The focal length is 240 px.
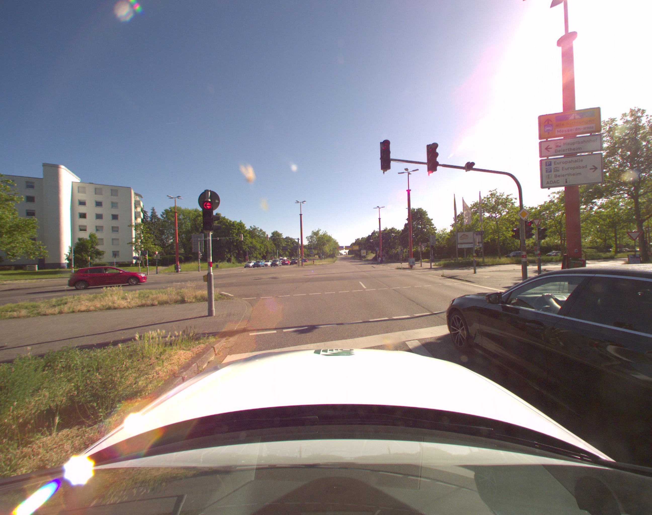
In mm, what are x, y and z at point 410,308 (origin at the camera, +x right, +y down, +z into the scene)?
(2396, 1562, 7294)

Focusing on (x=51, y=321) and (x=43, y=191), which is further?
(x=43, y=191)

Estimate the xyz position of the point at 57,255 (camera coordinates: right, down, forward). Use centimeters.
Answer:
(-5344, -17, 4782)

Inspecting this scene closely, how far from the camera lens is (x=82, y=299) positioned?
926 centimetres

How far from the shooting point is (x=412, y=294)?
10.0 m

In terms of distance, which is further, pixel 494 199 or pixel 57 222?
pixel 57 222

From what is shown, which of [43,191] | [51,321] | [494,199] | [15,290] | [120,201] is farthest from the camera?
[120,201]

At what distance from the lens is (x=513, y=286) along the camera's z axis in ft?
9.68

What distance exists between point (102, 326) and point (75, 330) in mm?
491

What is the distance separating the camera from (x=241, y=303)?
8.77 metres

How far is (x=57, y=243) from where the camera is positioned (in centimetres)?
4782

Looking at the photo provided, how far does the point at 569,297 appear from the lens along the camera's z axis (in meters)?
2.26

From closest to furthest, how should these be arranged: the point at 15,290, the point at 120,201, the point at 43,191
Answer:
the point at 15,290, the point at 43,191, the point at 120,201

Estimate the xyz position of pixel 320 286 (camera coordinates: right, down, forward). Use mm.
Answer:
(-541, 1628, 13248)

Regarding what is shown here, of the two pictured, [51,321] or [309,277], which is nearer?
[51,321]

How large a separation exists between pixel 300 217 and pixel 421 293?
40360 mm

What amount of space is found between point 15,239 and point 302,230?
42999 millimetres

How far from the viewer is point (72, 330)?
5792 mm

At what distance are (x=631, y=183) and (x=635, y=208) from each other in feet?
8.78

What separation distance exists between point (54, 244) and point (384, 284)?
6627 centimetres

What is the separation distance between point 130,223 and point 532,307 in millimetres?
73410

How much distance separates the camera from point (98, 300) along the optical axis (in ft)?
30.2

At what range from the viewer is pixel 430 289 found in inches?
445
